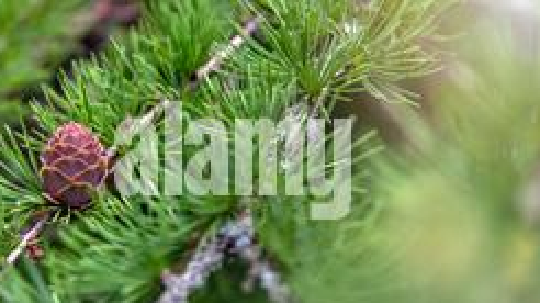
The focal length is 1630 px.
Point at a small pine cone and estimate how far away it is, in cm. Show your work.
Position in the image: (73, 165)
Edges: (69, 207), (77, 124)
Apparent size = √((77 − 69)² + (207 − 124)²) = 83 px
Real size ≈ 2.4 cm
Depth = focal length × real size / apparent size = 1630 × 2.4 / 83 = 47.1 cm
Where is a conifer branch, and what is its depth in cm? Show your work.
Position in the image: (150, 121)
Edges: (7, 255), (260, 18)
Apparent size = √((260 − 7)² + (255 − 18)²) = 347 px
Real size ≈ 10.4 cm
Depth = focal length × real size / apparent size = 1630 × 10.4 / 347 = 48.9 cm
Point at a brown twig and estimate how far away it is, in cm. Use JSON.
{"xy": [209, 264], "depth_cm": 53.8}
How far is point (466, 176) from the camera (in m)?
0.645
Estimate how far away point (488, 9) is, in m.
0.648
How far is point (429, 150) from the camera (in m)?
0.649
